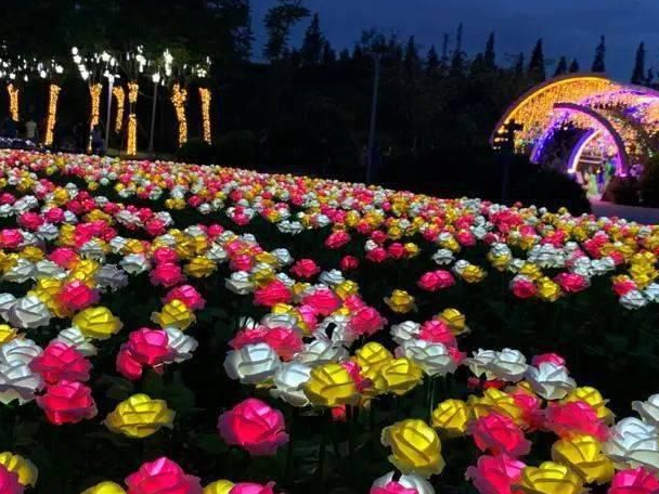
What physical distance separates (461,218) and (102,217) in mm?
3701

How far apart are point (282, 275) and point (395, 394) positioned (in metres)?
1.32

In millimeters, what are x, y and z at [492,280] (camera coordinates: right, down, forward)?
(1019, 206, 5240)

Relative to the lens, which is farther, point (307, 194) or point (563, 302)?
point (307, 194)

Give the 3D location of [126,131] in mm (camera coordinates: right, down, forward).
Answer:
(-11362, -6461, 47060)

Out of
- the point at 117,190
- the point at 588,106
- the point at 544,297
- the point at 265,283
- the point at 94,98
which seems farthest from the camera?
the point at 94,98

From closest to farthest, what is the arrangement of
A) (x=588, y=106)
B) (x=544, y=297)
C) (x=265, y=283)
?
(x=265, y=283), (x=544, y=297), (x=588, y=106)

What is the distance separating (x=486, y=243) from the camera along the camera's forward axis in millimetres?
6967

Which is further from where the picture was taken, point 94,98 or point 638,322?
point 94,98

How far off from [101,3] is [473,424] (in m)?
39.6

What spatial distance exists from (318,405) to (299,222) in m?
4.98

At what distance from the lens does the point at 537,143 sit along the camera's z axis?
3069cm

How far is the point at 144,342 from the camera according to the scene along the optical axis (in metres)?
2.34

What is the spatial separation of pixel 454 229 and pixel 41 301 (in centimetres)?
484

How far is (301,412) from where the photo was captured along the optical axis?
7.79 ft

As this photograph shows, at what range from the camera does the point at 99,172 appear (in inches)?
465

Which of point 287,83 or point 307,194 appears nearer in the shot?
point 307,194

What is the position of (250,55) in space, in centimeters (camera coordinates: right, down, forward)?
(-411, -1001, 4373)

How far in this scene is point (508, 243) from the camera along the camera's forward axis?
709 centimetres

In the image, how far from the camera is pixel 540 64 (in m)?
76.2

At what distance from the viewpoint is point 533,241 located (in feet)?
22.7

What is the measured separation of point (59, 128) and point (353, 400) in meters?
53.5

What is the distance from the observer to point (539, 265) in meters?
5.25
